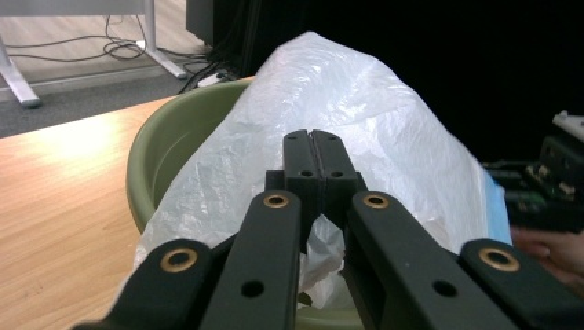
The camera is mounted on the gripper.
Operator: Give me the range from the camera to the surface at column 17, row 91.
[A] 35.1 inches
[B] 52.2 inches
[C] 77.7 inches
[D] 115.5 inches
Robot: [B] 52.2 inches
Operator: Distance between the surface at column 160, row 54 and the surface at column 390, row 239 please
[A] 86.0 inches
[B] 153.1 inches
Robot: [A] 86.0 inches
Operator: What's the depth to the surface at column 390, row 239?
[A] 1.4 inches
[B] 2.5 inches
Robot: [B] 2.5 inches
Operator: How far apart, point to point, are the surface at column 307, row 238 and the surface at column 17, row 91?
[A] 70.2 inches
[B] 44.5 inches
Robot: [A] 70.2 inches
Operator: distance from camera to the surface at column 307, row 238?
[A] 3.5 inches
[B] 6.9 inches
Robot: [A] 3.5 inches
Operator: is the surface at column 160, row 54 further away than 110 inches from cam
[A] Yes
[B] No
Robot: [B] No
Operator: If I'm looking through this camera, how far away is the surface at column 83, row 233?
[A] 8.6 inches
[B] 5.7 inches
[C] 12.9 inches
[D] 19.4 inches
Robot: [C] 12.9 inches
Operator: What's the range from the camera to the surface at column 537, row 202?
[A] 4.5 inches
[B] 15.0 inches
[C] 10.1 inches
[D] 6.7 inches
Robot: [C] 10.1 inches
